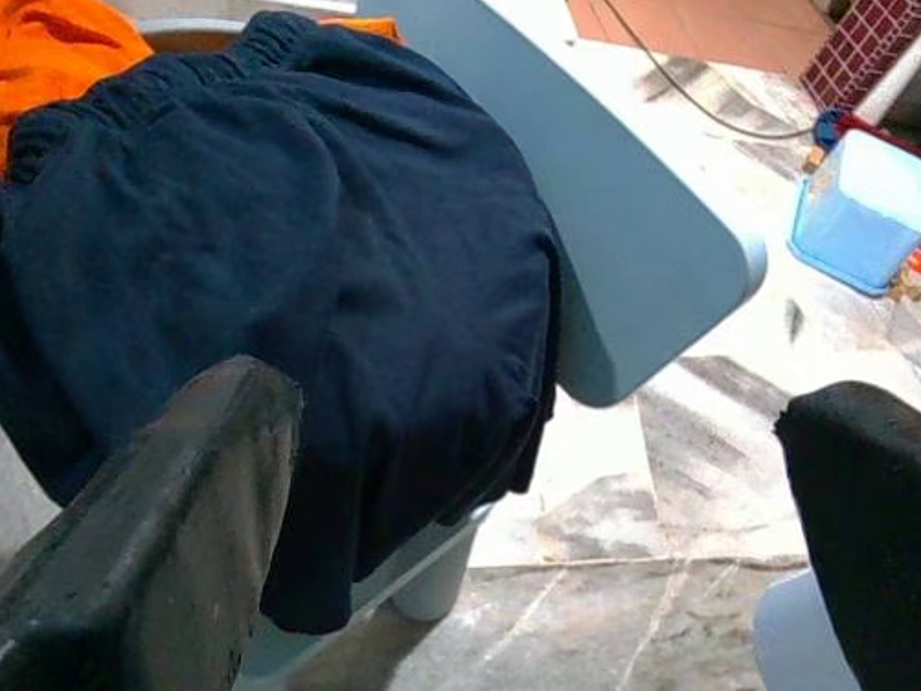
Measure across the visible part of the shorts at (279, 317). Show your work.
True size ≈ 29.4 cm
Edge pixels: (105, 82), (432, 522)
Apparent size = √((432 − 105)² + (522 − 82)²) = 548 px
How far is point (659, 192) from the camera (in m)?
0.466
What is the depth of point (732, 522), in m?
1.124
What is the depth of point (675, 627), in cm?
100.2
